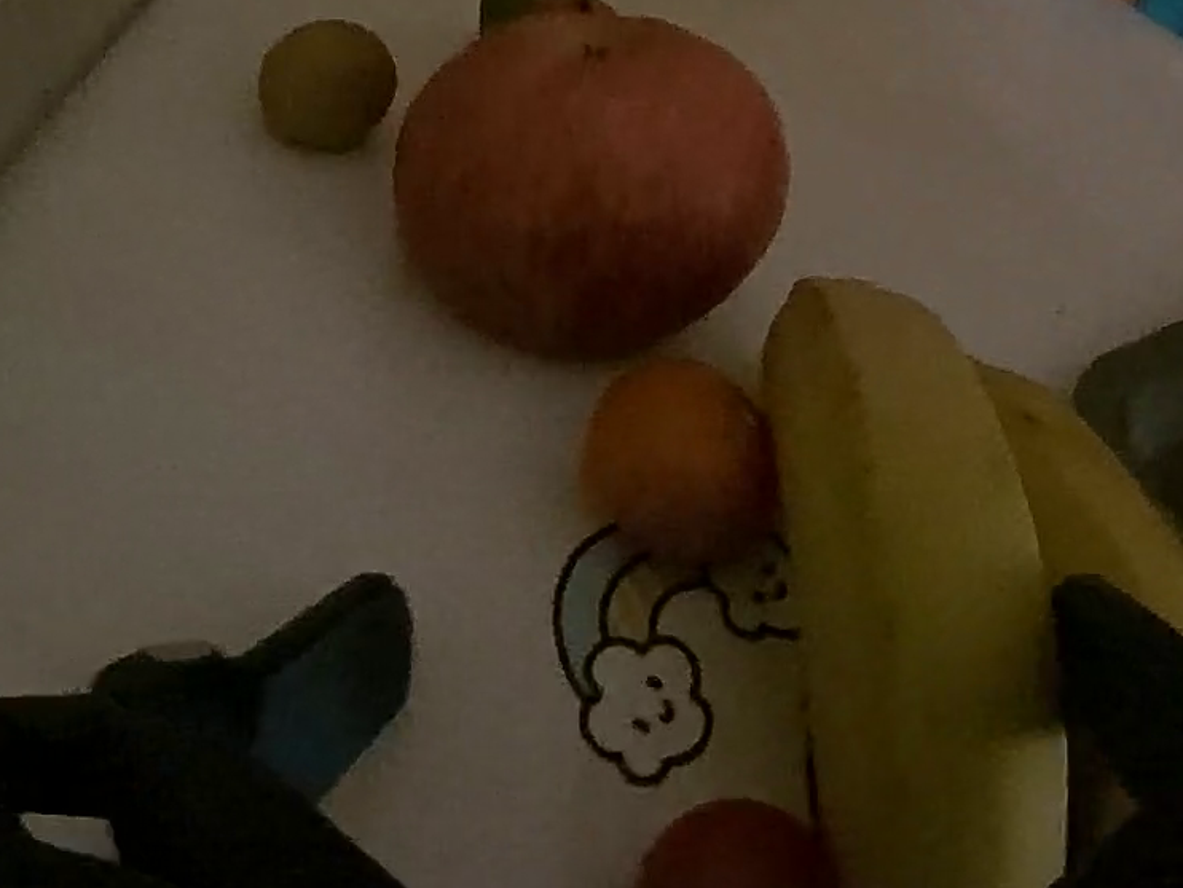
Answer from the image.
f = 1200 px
Q1. Rotating the image by a half turn, which half holds the white cloth @ (172,399), right or left?
A1. Right.

Q2. After exchanging the two side halves of this picture, would the left half contain the part of the white cloth @ (172,399)?
A2. No.

